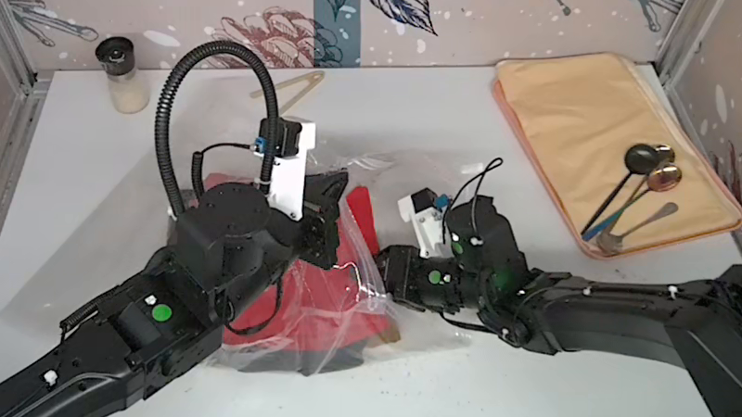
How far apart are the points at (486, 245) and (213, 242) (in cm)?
32.8
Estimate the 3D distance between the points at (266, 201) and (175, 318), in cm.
11.6
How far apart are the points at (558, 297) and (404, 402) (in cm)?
30.1
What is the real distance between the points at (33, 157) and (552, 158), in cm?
85.9
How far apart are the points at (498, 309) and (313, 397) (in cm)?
29.2
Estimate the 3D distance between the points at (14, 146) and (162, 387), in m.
0.762
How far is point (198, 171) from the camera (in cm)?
62.8
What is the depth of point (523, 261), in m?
0.739
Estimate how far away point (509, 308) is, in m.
0.710
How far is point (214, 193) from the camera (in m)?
0.543
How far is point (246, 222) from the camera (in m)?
0.526
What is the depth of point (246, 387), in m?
0.871
